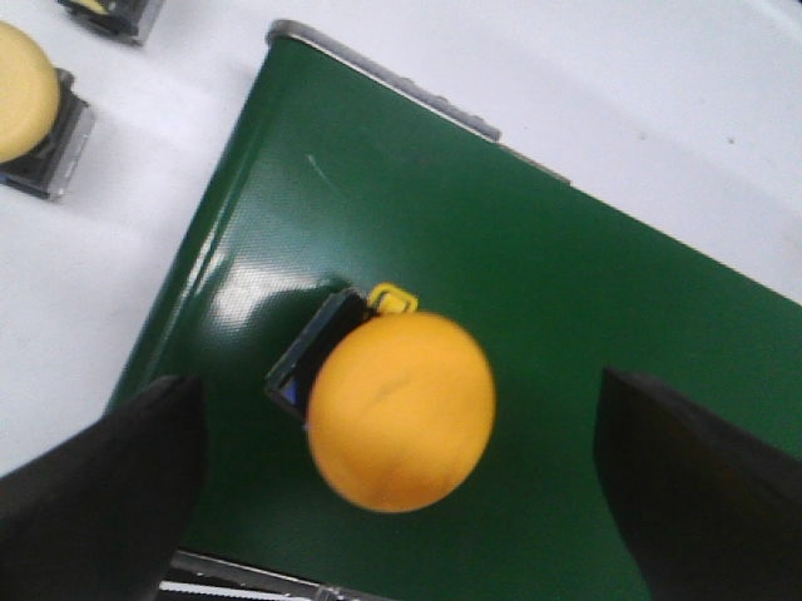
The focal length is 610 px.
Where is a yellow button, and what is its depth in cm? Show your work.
Pixel: (29, 82)
Endpoints: (30, 39), (30, 150)
Span in the image = 150 − 39 = 111 px
True span ≈ 2.9 cm
Depth = focal length × true span ÷ span in the image = 610 × 2.9 ÷ 111 = 15.9 cm
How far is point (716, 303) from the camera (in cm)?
23.7
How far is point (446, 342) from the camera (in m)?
0.130
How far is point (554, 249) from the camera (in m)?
0.214
